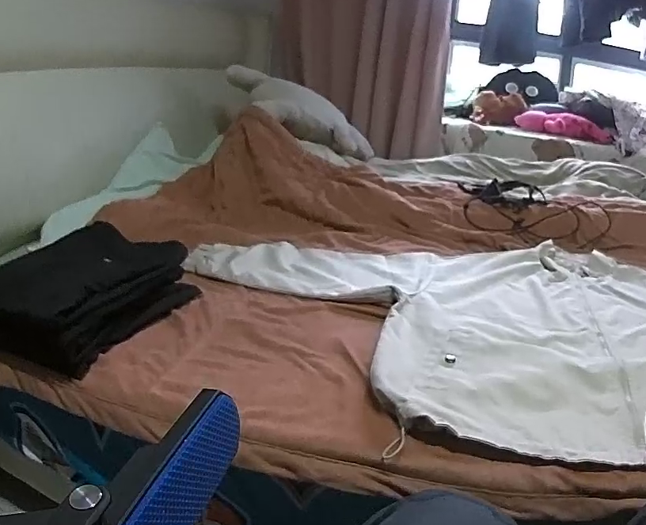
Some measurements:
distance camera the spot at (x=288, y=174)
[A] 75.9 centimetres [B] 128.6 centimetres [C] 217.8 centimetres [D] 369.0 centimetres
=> B
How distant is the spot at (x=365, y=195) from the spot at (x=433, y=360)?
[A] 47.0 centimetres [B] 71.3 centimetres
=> B
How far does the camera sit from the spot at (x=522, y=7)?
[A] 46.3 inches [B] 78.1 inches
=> B
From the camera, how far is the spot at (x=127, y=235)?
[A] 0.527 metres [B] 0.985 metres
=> B
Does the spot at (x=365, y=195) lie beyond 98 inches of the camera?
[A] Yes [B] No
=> B
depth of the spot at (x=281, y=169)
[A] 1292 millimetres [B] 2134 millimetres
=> A
